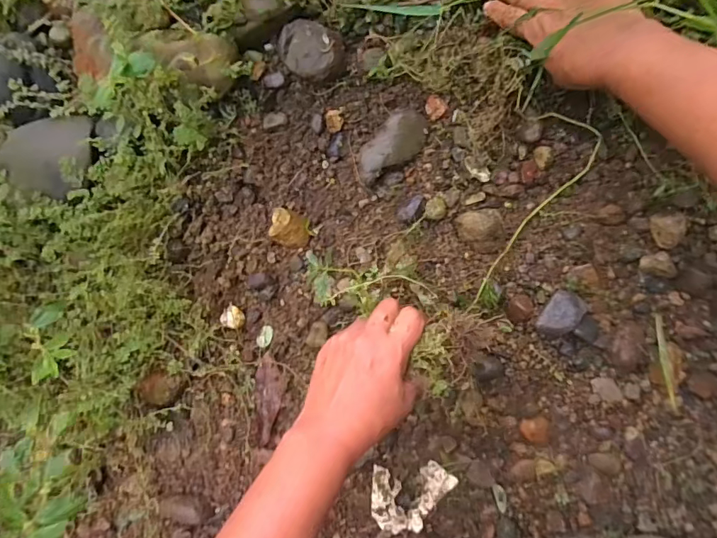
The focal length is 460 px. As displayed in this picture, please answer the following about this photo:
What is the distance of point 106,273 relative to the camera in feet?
1.64

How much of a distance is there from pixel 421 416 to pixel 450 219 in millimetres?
215

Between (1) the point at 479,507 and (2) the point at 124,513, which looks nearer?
(1) the point at 479,507

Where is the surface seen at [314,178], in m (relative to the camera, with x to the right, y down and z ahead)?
(-0.048, -0.101, 0.515)

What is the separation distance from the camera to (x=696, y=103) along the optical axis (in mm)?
270

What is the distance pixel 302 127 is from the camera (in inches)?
20.54

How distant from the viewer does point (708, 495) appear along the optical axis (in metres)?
0.44

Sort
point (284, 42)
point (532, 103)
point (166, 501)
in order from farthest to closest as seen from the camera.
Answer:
point (166, 501) → point (284, 42) → point (532, 103)

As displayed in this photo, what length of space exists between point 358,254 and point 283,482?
25.5cm

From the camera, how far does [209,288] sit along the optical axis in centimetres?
54.7

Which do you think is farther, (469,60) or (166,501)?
(166,501)

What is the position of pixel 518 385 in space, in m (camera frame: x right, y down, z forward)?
(0.170, 0.123, 0.476)

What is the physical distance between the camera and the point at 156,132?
506 mm

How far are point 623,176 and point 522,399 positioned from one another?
0.25 metres

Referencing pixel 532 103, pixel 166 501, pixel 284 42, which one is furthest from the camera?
pixel 166 501

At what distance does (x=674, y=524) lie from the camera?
1.461 ft

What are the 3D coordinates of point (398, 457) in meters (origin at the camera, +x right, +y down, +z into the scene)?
(0.045, 0.203, 0.500)

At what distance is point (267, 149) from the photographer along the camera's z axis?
530mm

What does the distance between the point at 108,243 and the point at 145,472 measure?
0.880ft

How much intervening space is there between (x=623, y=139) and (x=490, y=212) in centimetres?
15.3

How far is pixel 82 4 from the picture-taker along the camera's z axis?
509 mm

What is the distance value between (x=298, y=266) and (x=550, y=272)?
27.2 cm

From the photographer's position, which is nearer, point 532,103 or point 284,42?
point 532,103
